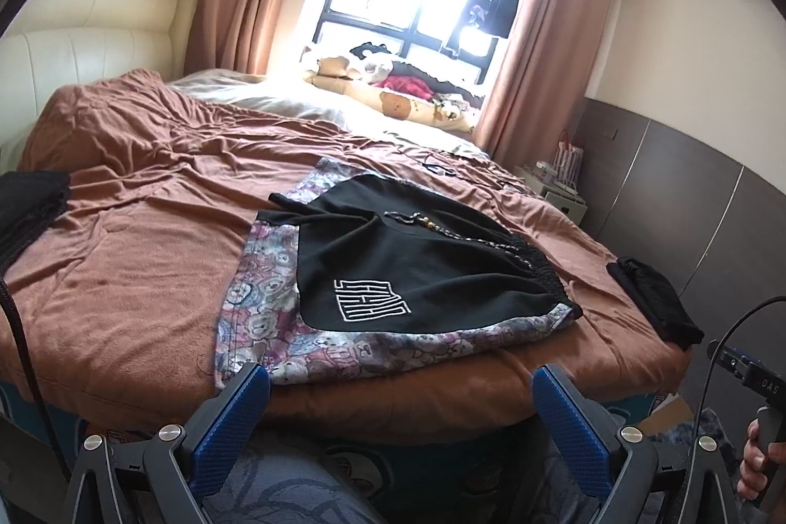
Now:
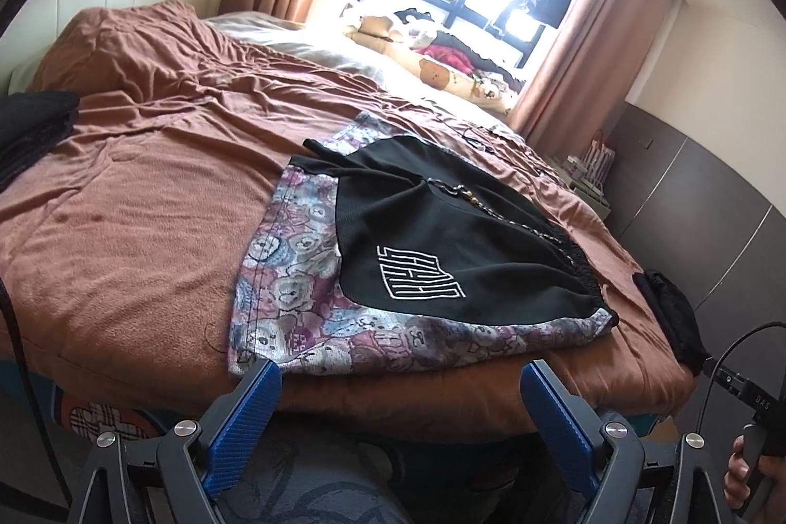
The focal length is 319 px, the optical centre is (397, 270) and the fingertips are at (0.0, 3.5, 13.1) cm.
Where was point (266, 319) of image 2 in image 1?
[243, 347]
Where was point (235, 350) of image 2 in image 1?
[220, 371]
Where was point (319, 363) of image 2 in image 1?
[282, 375]
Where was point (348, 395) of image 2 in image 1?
[310, 400]
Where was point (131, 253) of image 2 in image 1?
[134, 308]
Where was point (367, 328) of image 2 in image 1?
[321, 346]
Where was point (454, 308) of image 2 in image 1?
[401, 323]
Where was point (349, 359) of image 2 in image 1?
[305, 370]
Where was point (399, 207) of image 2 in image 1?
[353, 243]
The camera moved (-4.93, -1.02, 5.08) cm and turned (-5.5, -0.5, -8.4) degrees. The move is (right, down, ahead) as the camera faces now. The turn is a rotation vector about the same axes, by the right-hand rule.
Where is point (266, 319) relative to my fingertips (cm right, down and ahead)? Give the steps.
Match in image 1: (243, 347)
Lens distortion: too large to triangulate
Depth ~ 20.1 cm
Right of the camera ~ -8.9 cm
Down from the camera ~ 3.3 cm
Offset = (right, down, depth) - fingertips = (-8.9, 3.3, 20.1) - (0.0, 3.5, 13.1) = (-8.9, -0.2, 7.0) cm
Between the fingers? no
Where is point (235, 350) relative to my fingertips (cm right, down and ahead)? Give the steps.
Match in image 1: (220, 371)
Lens distortion: too large to triangulate
Depth ~ 17.2 cm
Right of the camera ~ -9.8 cm
Down from the camera ~ 4.8 cm
Offset = (right, down, depth) - fingertips = (-9.8, 4.8, 17.2) - (0.0, 3.5, 13.1) = (-9.8, 1.3, 4.1) cm
Between the fingers? no
